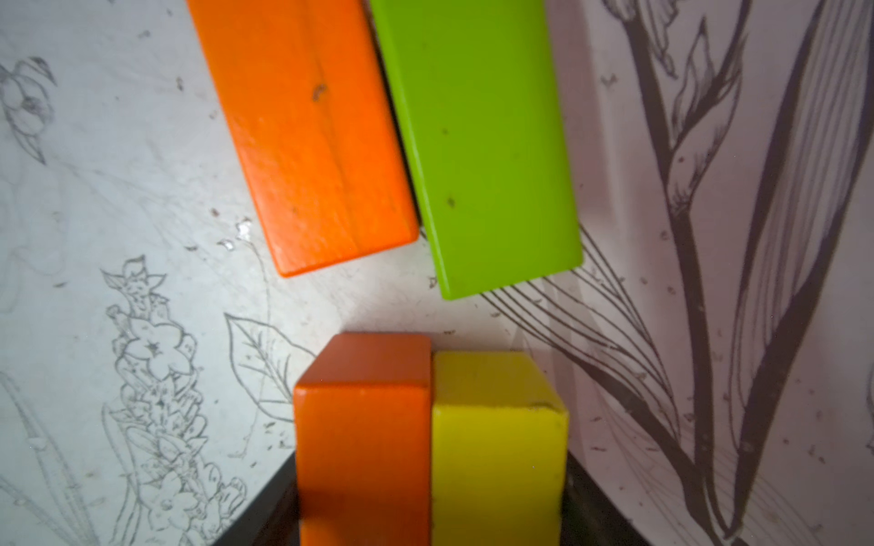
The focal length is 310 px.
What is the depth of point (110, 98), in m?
0.08
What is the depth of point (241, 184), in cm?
8.8
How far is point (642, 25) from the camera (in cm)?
8.0
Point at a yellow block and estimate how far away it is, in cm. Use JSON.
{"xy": [499, 417], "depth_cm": 6.5}
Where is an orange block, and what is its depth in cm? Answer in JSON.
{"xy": [289, 53], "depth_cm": 5.4}
